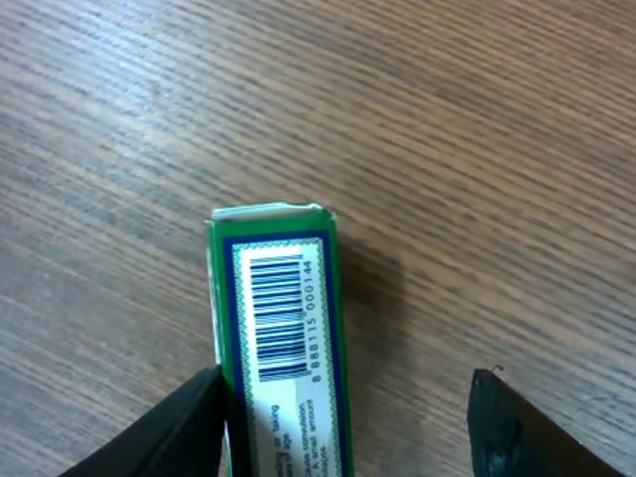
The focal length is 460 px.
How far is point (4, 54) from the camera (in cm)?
13.1
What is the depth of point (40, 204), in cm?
13.0
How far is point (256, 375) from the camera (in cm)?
8.6
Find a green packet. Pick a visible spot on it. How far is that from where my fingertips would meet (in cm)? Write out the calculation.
Where the fingertips would meet: pixel (346, 390), depth ≈ 9.5 cm
Green packet: pixel (273, 241), depth ≈ 8.6 cm
Ahead = object depth - fingertip depth = 8.6 - 9.5 = -0.9 cm
Right of the fingertips ≈ -1.3 cm
Down from the fingertips ≈ -3.1 cm
Straight-line distance = √(ahead² + right² + down²) = √((-0.9)² + (-1.3)² + (-3.1)²) = 3.5 cm
